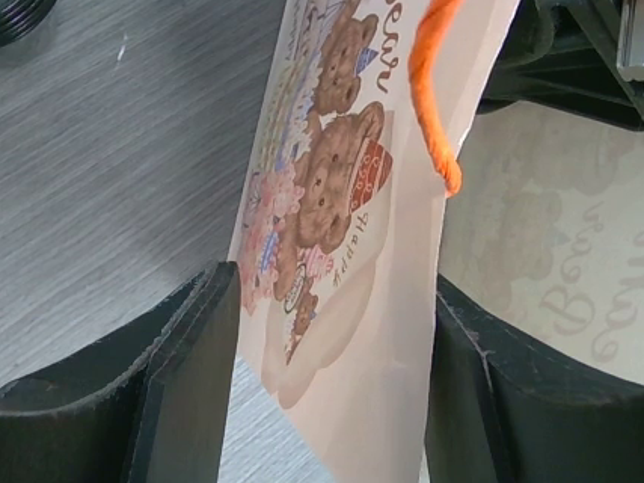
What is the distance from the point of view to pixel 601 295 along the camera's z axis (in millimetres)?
240

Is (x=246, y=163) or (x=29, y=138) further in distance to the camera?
(x=246, y=163)

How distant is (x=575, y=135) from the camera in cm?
26.4

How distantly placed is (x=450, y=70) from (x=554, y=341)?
0.543 feet

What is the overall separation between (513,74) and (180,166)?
20.7cm

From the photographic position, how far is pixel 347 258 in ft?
0.591

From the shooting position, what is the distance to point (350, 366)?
0.156 meters

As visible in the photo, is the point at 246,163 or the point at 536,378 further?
the point at 246,163

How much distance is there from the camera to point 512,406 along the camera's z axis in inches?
2.68

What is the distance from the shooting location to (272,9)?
361 millimetres

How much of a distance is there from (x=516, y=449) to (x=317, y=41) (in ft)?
0.796

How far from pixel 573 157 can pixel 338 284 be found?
146 millimetres

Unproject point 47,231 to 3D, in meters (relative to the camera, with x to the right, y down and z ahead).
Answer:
(-0.152, -0.006, 0.330)

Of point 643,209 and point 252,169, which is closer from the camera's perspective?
point 643,209

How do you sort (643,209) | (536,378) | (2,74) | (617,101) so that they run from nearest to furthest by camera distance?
(536,378)
(617,101)
(643,209)
(2,74)

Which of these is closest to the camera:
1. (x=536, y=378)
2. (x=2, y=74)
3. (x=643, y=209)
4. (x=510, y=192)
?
(x=536, y=378)

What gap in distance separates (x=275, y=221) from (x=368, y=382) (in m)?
0.141

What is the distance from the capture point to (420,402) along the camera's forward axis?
0.405ft

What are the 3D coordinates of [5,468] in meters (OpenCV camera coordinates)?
(-0.026, 0.019, 0.050)

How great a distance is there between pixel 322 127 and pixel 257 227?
8.4 centimetres

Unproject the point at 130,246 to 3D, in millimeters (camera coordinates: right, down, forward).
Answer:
(-110, 3, 344)

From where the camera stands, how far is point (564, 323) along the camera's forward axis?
254 millimetres

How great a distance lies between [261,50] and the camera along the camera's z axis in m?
0.361
